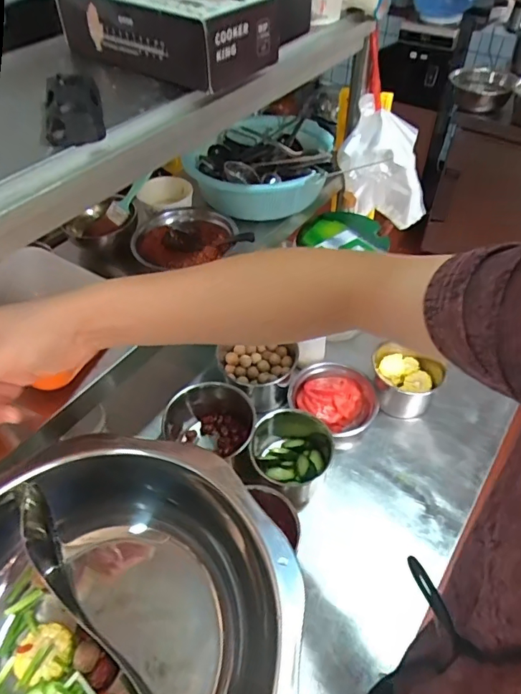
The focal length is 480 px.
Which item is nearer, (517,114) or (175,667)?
(175,667)

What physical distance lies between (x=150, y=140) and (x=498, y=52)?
215.3cm

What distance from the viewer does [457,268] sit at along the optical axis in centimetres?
32.9

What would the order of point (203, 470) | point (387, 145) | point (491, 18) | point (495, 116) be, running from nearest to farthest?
1. point (203, 470)
2. point (387, 145)
3. point (495, 116)
4. point (491, 18)

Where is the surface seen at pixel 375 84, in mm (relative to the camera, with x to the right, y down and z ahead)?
(201, -459, 822)

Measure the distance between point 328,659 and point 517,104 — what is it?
5.841ft

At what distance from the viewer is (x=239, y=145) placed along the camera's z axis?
0.892m

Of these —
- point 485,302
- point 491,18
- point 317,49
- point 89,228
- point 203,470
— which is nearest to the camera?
point 485,302

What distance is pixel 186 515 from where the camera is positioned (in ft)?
1.634

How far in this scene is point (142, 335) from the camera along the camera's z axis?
43.9cm

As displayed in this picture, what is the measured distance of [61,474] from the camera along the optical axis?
0.512 metres

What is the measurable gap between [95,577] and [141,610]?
2.44 inches

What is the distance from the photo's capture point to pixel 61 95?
455 mm

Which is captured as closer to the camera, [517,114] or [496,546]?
[496,546]

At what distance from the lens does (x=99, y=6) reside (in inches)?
20.25

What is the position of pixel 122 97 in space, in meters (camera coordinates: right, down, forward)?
(-0.150, -0.273, 0.514)

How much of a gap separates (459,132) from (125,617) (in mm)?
1773

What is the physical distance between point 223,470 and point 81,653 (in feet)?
0.688

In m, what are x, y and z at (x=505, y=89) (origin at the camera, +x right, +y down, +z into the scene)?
(0.842, -0.885, 1.619)

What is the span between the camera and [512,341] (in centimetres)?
28.2

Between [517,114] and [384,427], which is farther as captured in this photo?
[517,114]

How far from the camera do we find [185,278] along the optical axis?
1.392 feet

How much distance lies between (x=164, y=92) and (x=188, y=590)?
53.1 cm
